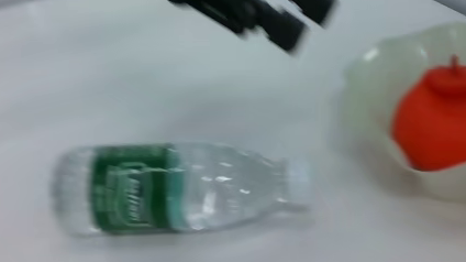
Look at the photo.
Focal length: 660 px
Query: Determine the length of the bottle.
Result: 163 mm
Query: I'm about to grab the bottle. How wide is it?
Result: 59 mm
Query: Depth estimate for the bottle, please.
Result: 442 mm
